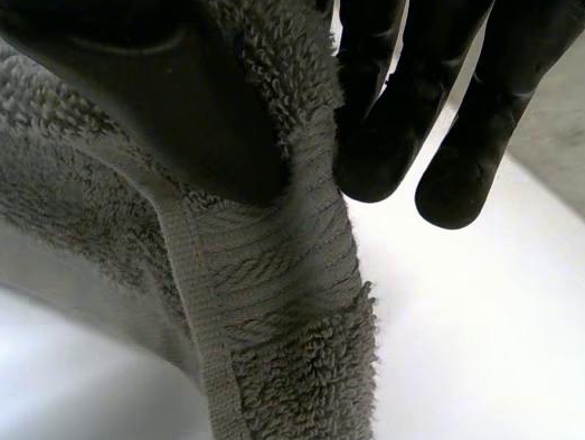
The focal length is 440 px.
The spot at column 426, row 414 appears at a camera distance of 27.4 centimetres.
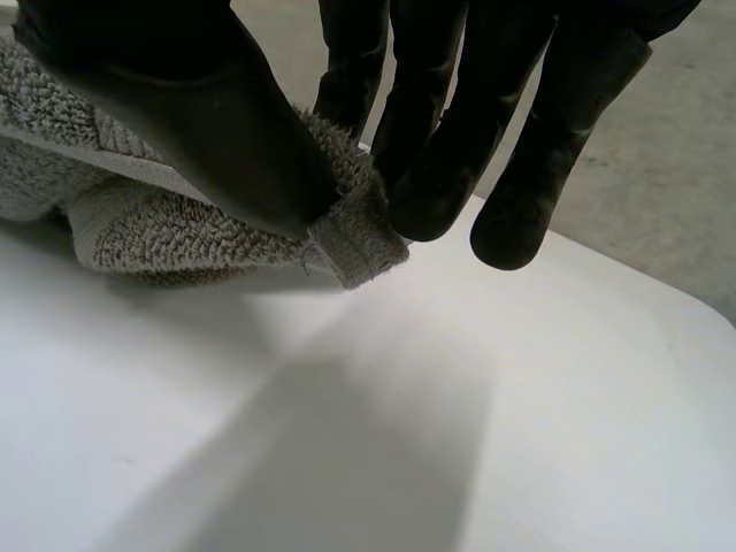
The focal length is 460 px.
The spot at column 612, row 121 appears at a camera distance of 58.6 centimetres.
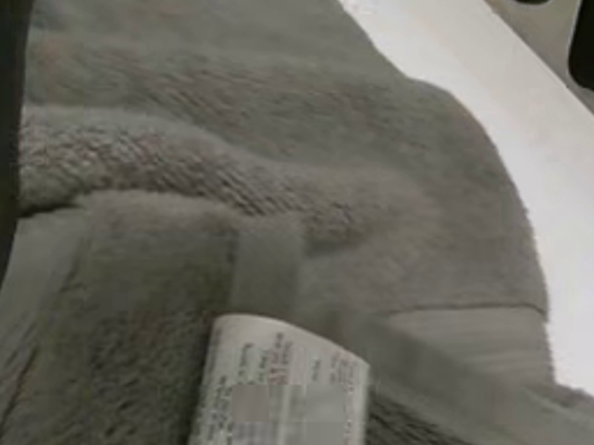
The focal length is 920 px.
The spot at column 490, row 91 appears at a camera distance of 62.7 centimetres.
